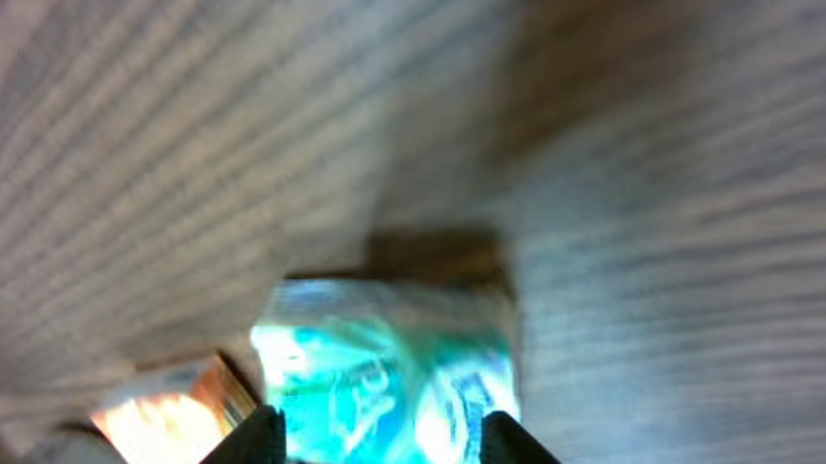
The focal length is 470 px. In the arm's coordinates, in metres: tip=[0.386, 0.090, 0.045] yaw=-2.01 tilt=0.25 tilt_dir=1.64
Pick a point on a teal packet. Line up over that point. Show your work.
Teal packet: pixel (387, 354)
Spot straight below the gripper: (426, 314)
Error right in the image ≈ -0.010 m
Error up in the image ≈ -0.010 m
Image right, in the arm's axes = (cos(yaw), sin(yaw)) = (cos(-2.01), sin(-2.01)) = (-0.425, -0.905)
Image up, in the arm's axes = (-sin(yaw), cos(yaw)) = (0.905, -0.425)
Move = error right × image right + error up × image up = -0.010 × (-0.425, -0.905) + (-0.010) × (0.905, -0.425) = (-0.005, 0.013) m
New position = tip + move = (0.386, 0.090) + (-0.005, 0.013) = (0.381, 0.103) m
Distance to move = √((-0.005)² + 0.013²) = 0.014 m
Lined up already (within 0.02 m)? 0.014 < 0.02, so yes
